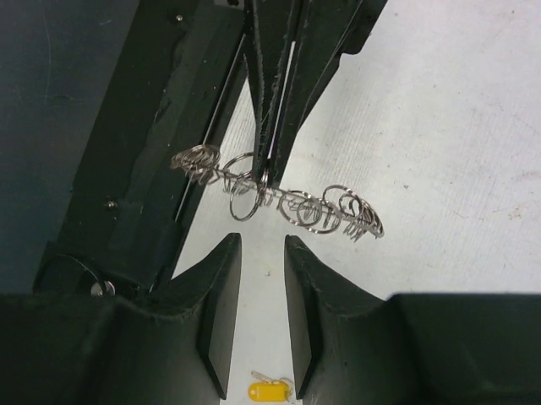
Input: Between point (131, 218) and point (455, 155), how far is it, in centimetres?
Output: 39.1 centimeters
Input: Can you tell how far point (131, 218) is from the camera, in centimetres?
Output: 40.3 centimeters
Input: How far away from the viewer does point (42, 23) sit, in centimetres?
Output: 41.6 centimeters
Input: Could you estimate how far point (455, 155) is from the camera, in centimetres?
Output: 38.3 centimeters
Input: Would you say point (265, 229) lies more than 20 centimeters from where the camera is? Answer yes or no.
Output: yes
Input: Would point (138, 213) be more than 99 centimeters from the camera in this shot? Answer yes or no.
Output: no
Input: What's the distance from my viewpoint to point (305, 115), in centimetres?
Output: 15.4 centimeters
